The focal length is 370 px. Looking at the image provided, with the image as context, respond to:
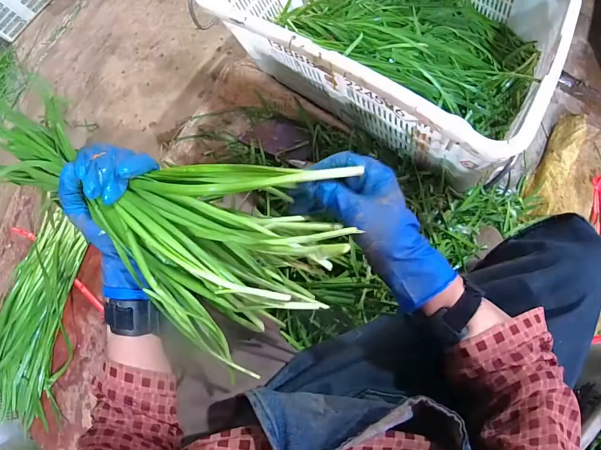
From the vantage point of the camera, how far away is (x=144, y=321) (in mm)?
317

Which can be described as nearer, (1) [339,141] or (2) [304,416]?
(2) [304,416]

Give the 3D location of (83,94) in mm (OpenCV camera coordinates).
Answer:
(-744, -453, 1063)

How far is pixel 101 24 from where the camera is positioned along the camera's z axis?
1136 mm

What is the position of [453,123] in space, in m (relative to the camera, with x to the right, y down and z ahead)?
(0.208, -0.129, 0.448)

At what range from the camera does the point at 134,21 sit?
3.573 feet

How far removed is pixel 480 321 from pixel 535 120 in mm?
317

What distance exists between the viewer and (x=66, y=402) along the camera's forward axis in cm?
48.8

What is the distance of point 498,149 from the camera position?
43.0 cm

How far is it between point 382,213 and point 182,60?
971 millimetres

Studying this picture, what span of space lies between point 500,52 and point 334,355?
0.70m

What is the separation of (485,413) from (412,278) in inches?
5.89

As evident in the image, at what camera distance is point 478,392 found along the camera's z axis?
0.28 metres

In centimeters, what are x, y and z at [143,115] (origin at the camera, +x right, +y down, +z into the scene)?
(-46.4, -32.8, 99.8)

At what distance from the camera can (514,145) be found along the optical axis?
42.6cm

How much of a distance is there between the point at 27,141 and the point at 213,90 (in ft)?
2.30

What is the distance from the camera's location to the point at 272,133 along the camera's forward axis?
862 millimetres

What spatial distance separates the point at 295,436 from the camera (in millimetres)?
246

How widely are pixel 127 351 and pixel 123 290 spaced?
0.199 ft
